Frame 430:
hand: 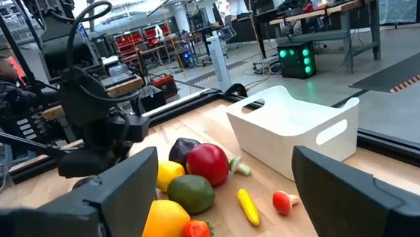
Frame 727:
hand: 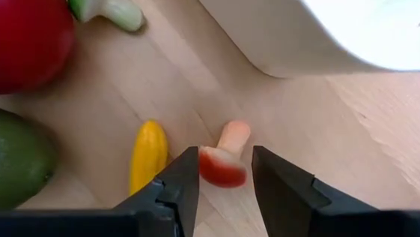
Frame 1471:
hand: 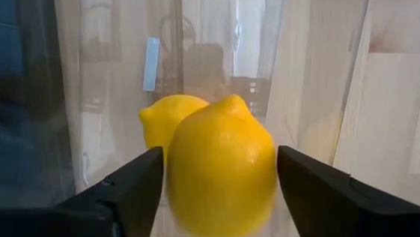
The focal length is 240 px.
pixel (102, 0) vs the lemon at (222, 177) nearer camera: The lemon at (222, 177)
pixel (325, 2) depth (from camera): 0.2 m
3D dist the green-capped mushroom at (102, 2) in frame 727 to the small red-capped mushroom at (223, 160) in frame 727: 0.1 m
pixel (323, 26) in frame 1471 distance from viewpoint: 0.2 m
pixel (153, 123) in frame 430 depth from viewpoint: 0.8 m
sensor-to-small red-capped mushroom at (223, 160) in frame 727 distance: 0.1 m
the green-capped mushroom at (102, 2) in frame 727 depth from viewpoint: 0.1 m
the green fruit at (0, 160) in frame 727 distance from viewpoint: 0.1 m
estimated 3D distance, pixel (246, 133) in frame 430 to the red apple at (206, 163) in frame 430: 0.1 m
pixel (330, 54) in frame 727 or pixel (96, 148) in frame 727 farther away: Pixel (96, 148) in frame 727
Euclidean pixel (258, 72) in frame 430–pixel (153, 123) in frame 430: 3.9 m
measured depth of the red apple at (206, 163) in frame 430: 0.4 m
